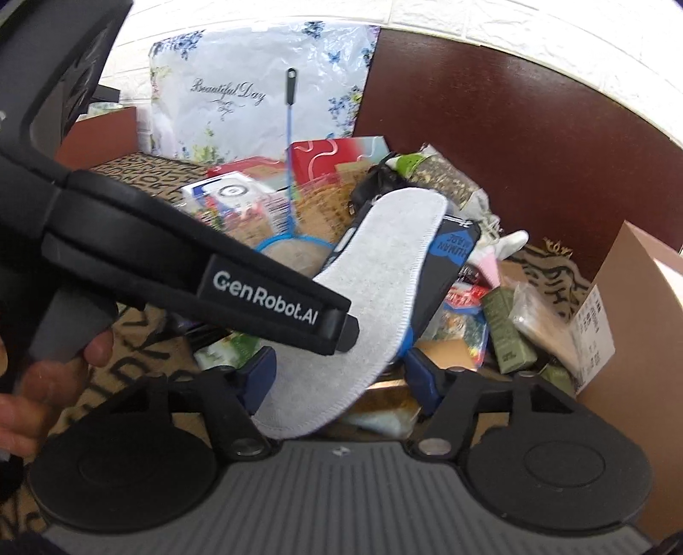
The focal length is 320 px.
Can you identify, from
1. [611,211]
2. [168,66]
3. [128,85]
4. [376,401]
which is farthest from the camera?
[128,85]

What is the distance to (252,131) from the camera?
457 millimetres

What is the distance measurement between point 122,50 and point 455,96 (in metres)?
0.779

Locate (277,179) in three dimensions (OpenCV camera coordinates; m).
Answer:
(-0.085, -0.128, 0.389)

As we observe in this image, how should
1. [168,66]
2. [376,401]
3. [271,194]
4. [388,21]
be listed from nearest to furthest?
[376,401]
[271,194]
[388,21]
[168,66]

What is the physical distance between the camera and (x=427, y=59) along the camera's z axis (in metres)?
0.309

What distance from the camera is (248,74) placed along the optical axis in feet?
1.334

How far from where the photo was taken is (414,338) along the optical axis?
16.9 cm

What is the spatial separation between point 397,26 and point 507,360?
0.417 m

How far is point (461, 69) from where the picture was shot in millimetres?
299

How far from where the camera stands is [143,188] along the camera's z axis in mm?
387

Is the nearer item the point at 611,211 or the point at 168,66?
the point at 611,211

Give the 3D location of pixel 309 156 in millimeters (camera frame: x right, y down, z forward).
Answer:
(-35, -125, 306)

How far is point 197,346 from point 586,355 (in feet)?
0.927

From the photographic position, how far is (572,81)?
24.3 cm

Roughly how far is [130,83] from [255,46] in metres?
0.412

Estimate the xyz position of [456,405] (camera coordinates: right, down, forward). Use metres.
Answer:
(0.029, 0.033, 0.074)

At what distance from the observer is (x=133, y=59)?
0.485 meters

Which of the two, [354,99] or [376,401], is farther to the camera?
[354,99]

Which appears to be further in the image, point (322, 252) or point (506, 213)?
point (506, 213)

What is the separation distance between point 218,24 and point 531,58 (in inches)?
19.87

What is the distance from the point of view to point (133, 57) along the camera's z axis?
48.2cm

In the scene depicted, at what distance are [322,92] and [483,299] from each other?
336mm
